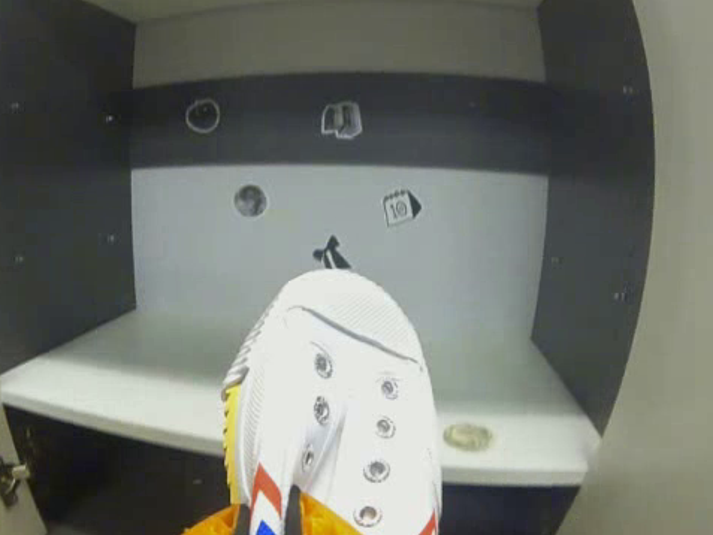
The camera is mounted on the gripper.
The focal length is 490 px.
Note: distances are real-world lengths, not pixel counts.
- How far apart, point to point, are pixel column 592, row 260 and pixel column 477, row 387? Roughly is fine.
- Roughly 160 mm.
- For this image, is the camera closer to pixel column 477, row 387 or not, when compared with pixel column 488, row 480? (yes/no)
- No.
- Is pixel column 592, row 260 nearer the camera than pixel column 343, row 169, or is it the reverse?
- Pixel column 592, row 260.
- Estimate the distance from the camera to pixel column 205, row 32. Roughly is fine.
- Roughly 499 mm.
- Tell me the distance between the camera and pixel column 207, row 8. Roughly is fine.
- Roughly 487 mm.
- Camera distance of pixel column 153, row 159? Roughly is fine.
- Roughly 535 mm.
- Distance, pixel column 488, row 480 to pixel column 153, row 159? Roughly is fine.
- Roughly 526 mm.
